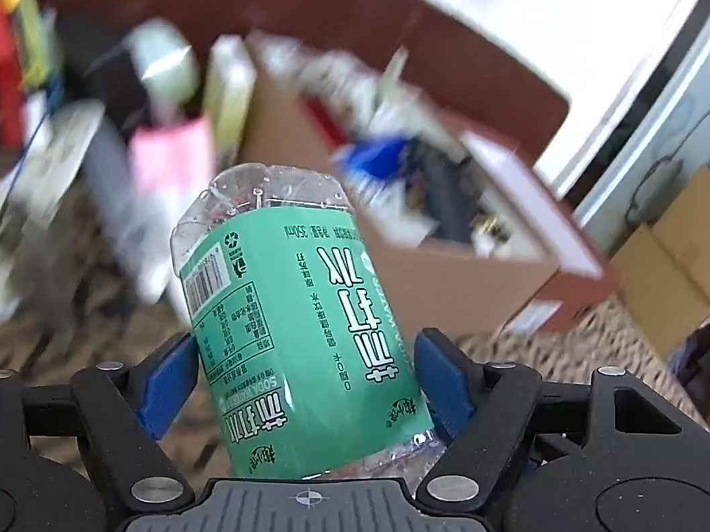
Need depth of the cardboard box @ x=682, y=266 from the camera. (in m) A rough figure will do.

Around 1.16 m.

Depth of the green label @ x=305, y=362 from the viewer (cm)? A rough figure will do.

Looks like 12 cm.

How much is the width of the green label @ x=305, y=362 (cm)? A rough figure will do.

roughly 5 cm

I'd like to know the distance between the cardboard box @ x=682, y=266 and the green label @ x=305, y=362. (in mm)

Around 1526 mm, point to point.

